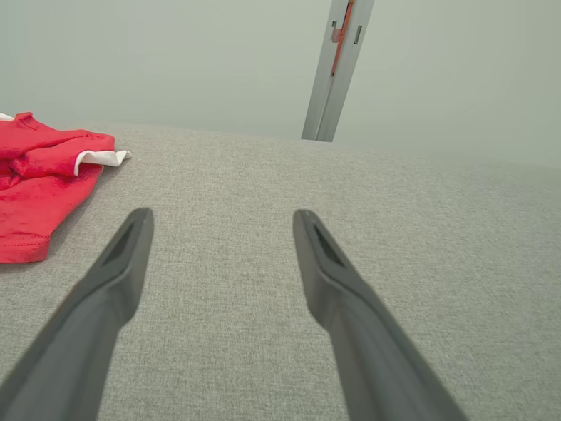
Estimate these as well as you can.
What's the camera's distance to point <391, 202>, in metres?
0.377 metres
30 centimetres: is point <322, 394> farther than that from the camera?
no
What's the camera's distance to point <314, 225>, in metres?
0.101 metres
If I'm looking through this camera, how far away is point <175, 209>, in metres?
0.301 metres
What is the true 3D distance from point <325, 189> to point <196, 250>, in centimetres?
16.5 centimetres
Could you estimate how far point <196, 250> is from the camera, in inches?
10.4 inches
